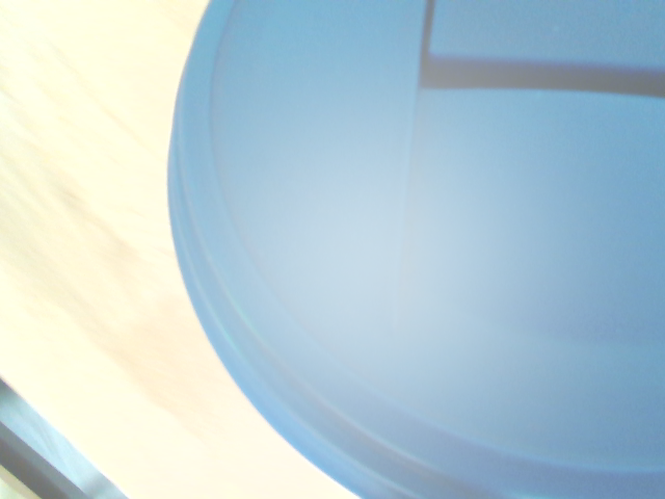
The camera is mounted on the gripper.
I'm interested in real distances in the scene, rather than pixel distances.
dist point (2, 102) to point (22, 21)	4 centimetres
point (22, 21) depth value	34 centimetres
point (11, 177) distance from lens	34 centimetres
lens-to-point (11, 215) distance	34 centimetres
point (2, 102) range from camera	34 centimetres
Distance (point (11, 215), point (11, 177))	2 centimetres
